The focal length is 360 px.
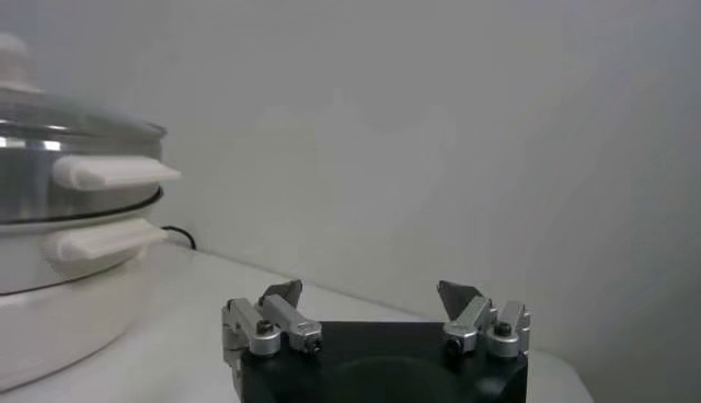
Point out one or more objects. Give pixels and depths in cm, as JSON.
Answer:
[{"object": "steamer", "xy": [66, 220], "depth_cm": 28.1}]

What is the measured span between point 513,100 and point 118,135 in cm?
45.5

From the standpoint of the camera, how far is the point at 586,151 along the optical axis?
1.534 feet

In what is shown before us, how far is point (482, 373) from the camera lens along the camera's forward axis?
0.447 feet

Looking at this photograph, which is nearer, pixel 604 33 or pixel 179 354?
pixel 179 354

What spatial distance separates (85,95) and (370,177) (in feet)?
1.855

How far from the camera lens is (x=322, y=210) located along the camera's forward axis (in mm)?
579

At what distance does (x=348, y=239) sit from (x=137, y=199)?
1.005 feet

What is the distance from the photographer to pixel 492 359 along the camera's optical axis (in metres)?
0.146

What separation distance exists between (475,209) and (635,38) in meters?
0.279

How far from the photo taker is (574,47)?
0.454 m

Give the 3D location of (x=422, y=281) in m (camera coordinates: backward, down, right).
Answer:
(-0.552, 0.116, 0.103)

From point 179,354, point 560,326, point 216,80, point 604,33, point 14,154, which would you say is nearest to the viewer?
point 14,154

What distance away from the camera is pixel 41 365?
0.988 feet

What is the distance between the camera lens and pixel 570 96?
46.3 centimetres

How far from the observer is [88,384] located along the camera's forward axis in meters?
0.320

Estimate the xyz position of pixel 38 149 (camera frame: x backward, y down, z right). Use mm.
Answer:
(-257, -40, -226)

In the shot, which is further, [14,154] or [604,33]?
[604,33]
